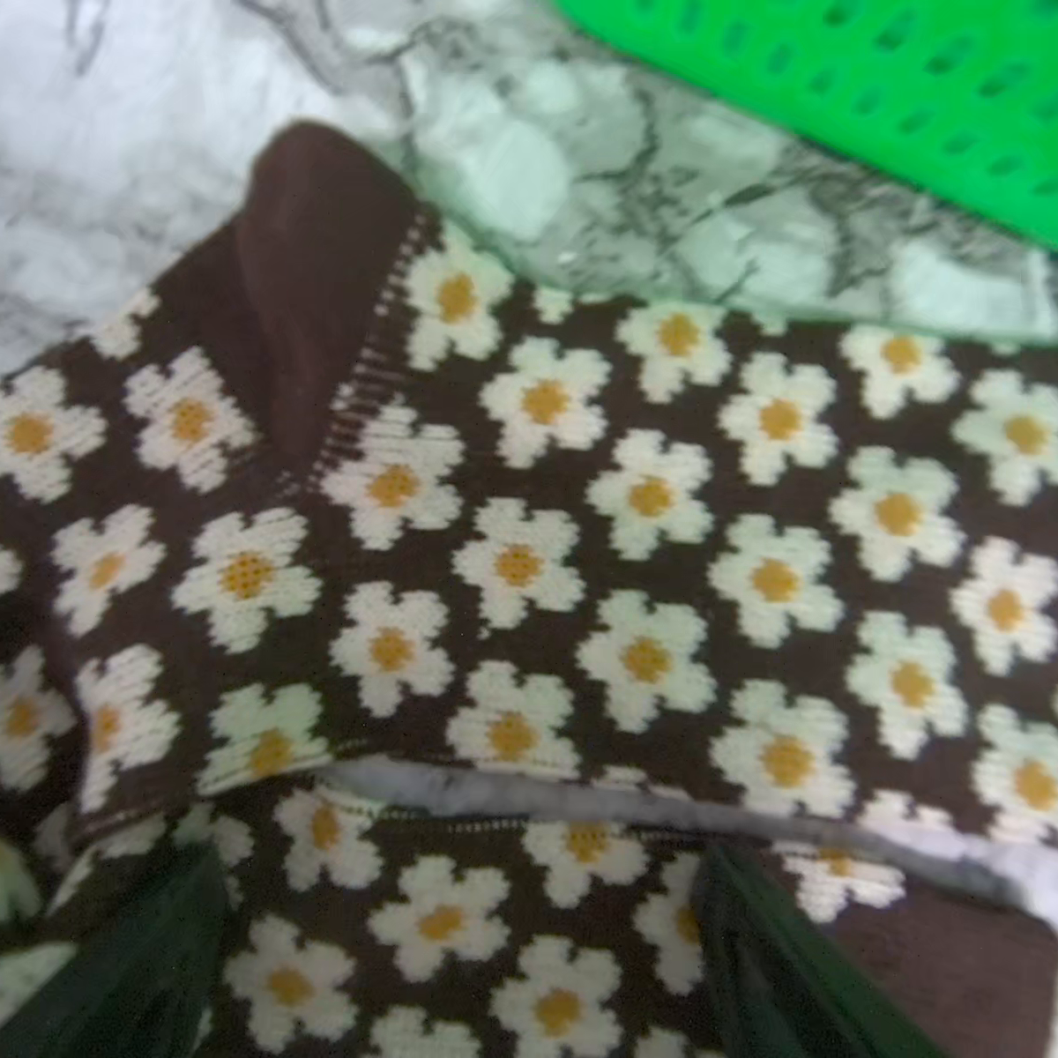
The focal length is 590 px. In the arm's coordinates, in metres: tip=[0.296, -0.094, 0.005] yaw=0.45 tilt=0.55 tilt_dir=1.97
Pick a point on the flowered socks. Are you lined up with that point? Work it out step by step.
Flowered socks: pixel (587, 550)
Going straight down, the gripper lands at: (446, 873)
Error right in the image ≈ 0.022 m
Error up in the image ≈ 0.048 m
Image right, in the arm's axes = (cos(yaw), sin(yaw)) = (cos(0.45), sin(0.45)) = (0.900, 0.435)
Image up, in the arm's axes = (-sin(yaw), cos(yaw)) = (-0.435, 0.900)
Move = error right · image right + error up · image up = 0.022 · (0.900, 0.435) + 0.048 · (-0.435, 0.900) = (-0.001, 0.053) m
New position = tip + move = (0.296, -0.094) + (-0.001, 0.053) = (0.295, -0.041) m
Distance to move = √((-0.001)² + 0.053²) = 0.053 m
Lined up (within 0.02 m)? 0.053 ≥ 0.02, so no
